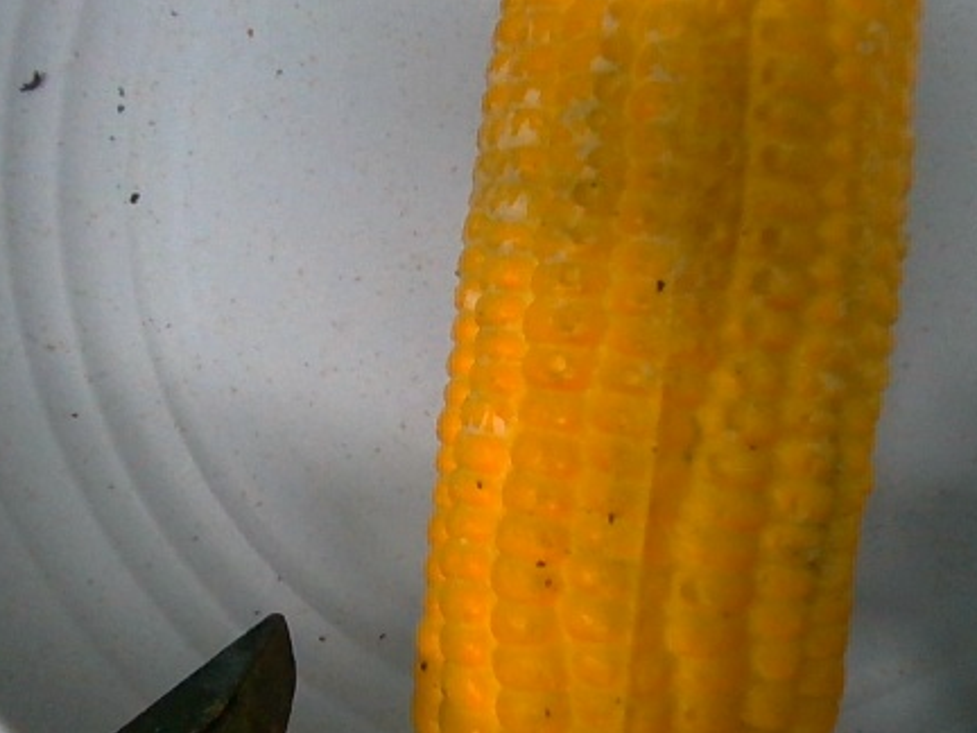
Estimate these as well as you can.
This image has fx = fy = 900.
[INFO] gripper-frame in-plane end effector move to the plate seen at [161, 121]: 0.067 meters left and 0.045 meters up.
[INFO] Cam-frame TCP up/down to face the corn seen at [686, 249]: Up.
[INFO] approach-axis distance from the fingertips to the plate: 0.057 meters.
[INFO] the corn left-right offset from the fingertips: 0.003 meters right.
